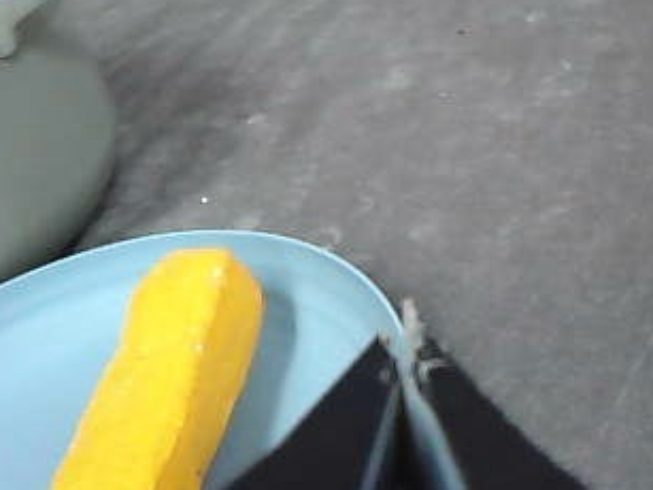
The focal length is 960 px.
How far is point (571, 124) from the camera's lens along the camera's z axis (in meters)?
0.404

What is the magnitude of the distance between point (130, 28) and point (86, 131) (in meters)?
0.251

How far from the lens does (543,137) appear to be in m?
0.401

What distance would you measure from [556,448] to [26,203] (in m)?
0.217

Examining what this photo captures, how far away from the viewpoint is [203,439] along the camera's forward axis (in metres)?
0.277

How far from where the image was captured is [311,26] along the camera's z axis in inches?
22.18

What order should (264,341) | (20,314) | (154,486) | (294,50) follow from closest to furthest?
1. (154,486)
2. (264,341)
3. (20,314)
4. (294,50)

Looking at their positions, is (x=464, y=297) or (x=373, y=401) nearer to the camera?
(x=373, y=401)

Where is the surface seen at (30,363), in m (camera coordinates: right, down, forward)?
(-0.103, 0.041, 0.353)

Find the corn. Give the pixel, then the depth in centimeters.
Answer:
(158, 399), 27.5 centimeters

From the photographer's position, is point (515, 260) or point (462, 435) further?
point (515, 260)

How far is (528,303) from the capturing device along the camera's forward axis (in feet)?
1.056

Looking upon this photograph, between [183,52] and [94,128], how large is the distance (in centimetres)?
18.2

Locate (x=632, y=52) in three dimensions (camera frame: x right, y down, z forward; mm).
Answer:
(145, -91, 441)

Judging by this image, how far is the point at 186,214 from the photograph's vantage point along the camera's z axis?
425 mm

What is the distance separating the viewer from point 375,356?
120 millimetres

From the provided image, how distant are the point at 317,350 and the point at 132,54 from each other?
334mm

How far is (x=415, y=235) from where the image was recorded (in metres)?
0.371
